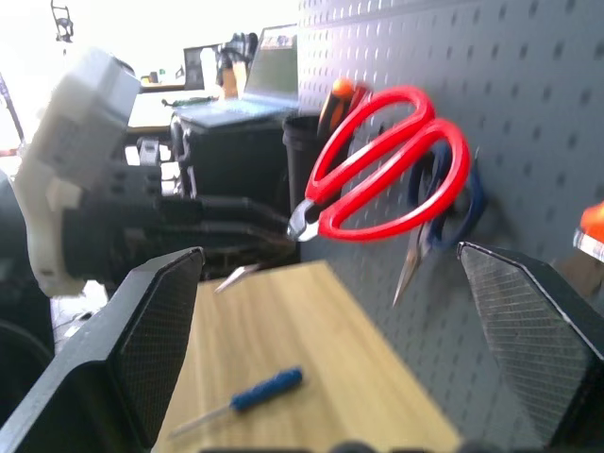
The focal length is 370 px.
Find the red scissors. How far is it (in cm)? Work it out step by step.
Pixel: (420, 129)
Endpoints: (323, 235), (440, 119)
Size in the image = sqrt((440 - 323)^2 + (235 - 119)^2) = 165 px
True size ≈ 8.4 cm
Distance from the camera = focal length * true size / size in the image = 370 * 8.4 / 165 = 18.8 cm
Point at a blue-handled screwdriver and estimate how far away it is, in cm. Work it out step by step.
Pixel: (288, 379)
Endpoints: (170, 433), (301, 373)
Size in the image = sqrt((301 - 170)^2 + (433 - 373)^2) = 144 px
True size ≈ 14.5 cm
Distance from the camera = focal length * true size / size in the image = 370 * 14.5 / 144 = 37.3 cm
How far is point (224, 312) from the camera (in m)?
0.538
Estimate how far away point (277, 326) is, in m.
0.508
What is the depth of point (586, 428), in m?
0.063
